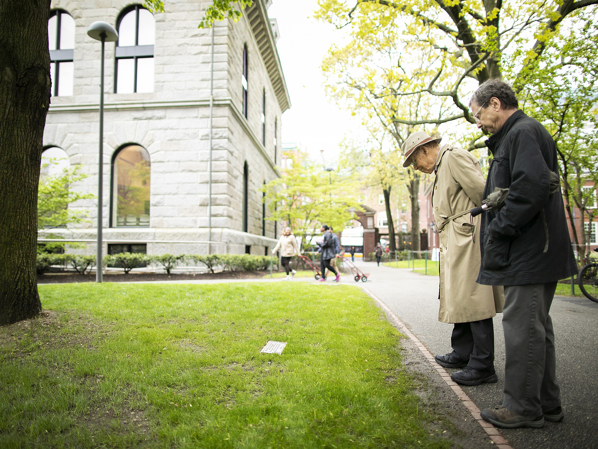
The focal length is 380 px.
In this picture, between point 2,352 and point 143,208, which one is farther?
point 143,208

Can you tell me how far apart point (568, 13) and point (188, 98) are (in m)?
12.6

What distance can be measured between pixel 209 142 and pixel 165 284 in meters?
7.33

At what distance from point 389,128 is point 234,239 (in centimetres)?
1562

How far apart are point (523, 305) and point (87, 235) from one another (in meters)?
15.1

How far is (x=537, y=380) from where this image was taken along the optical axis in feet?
8.31

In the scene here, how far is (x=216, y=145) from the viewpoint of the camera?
14560 mm

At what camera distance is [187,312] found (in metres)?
5.58

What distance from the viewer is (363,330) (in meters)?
4.93

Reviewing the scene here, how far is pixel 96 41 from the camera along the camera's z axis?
15140 mm

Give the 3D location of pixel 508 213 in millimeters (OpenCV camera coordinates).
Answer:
(1378, -70, 2530)

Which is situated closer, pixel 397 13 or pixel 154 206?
pixel 397 13

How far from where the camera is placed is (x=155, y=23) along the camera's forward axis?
593 inches

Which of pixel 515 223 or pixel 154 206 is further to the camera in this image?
pixel 154 206

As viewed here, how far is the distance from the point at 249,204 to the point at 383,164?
556 inches

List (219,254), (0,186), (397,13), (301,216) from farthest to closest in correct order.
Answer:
(301,216)
(219,254)
(397,13)
(0,186)

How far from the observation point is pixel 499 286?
3.43 meters

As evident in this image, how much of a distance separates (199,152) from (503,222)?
44.1 feet

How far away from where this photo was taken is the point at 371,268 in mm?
25484

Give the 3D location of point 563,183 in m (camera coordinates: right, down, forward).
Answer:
(9.13, -1.41, 13.39)

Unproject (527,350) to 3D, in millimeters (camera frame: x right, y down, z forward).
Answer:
(1512, 833, 2555)

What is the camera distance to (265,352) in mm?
3910

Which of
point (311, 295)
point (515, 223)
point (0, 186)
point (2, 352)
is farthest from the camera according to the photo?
point (311, 295)
